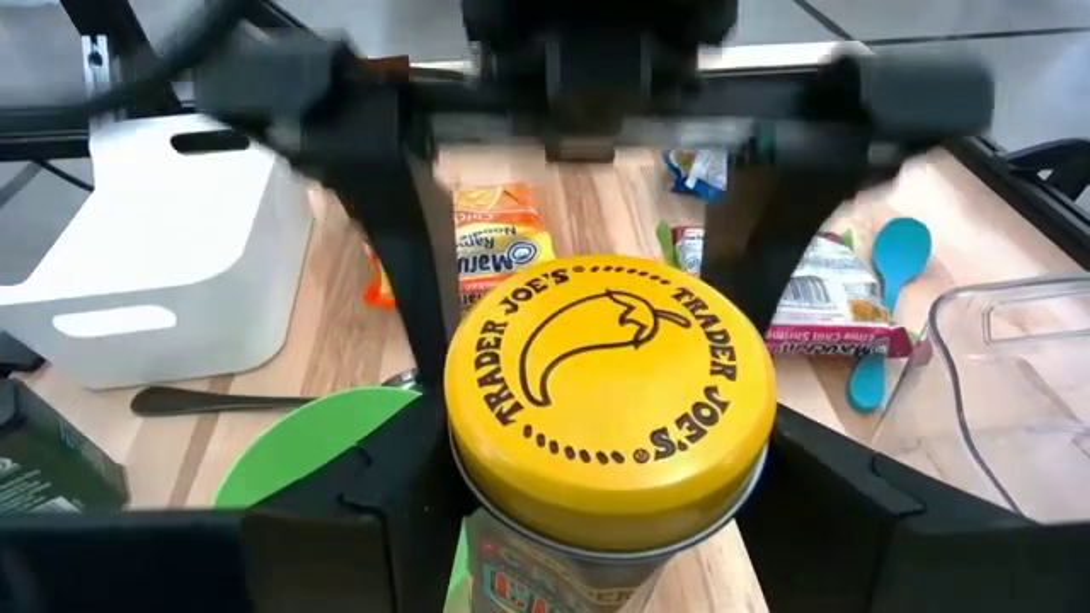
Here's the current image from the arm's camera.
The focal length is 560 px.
**By the rule that equal-sized things look smaller with distance, which of two equal-sized objects at these positions would seem largest, the packet at pixel (504, 240) or the yellow lid?
a: the packet b: the yellow lid**
b: the yellow lid

**Would an on-camera flash light the yellow lid less strongly than the packet at pixel (504, 240)?
a: yes b: no**
b: no

**Which of the yellow lid or the packet at pixel (504, 240) survives longer if the picture is cropped downward from its top?
a: the yellow lid b: the packet**
a: the yellow lid

